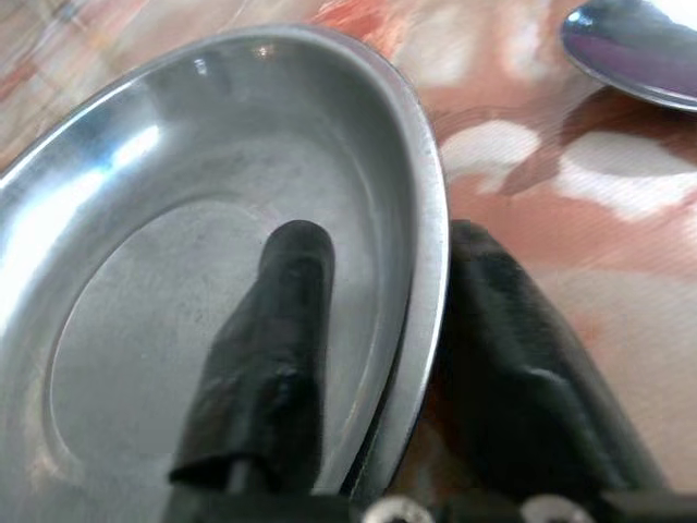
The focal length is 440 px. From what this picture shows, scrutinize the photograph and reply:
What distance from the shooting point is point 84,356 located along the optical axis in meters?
0.143

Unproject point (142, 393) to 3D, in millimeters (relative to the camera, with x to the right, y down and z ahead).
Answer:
(-59, 39, 124)

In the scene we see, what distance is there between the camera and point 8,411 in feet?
0.462

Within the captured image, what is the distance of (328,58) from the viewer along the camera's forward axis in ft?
0.421

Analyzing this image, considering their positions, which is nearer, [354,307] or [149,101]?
[354,307]

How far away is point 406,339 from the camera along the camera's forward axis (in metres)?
0.067

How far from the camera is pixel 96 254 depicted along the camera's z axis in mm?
170

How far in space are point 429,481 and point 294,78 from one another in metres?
0.123

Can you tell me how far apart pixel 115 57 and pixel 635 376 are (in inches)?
13.31

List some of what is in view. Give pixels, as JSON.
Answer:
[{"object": "spoon", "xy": [637, 50]}]

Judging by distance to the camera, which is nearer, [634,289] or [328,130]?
[634,289]

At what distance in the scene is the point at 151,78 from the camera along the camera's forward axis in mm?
167

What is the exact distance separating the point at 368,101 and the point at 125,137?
112 mm

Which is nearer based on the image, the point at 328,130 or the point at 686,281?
the point at 686,281

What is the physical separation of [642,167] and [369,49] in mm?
73

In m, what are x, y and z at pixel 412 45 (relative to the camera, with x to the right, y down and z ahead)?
(0.022, -0.073, 0.149)

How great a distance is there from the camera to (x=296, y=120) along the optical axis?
0.149 metres

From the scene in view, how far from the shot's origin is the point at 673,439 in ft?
0.227
